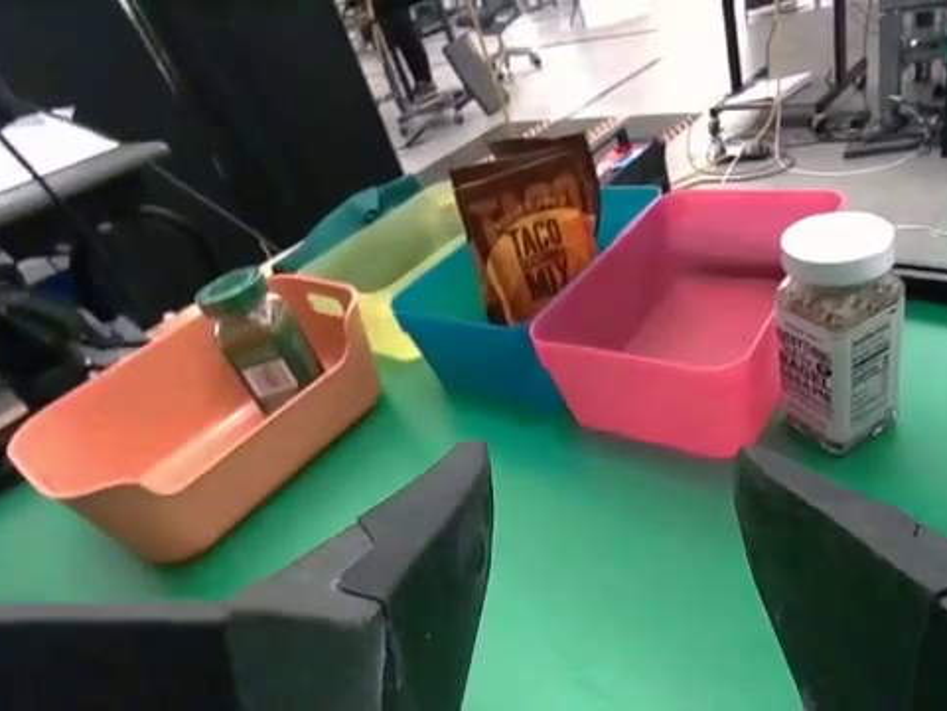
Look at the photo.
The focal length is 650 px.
### Which would a tape measure from the camera show a bigger reading for, the white-lidded jar @ <841, 328> or the dark green jar @ <259, 336>?
The dark green jar

### Suppose I flip the picture like a mirror. Where does the white-lidded jar @ <841, 328> land relative to the dark green jar @ <259, 336>: left or right?
Left

### Scanning the image from right to left, is the dark green jar @ <259, 336> passed before the white-lidded jar @ <841, 328>?
No

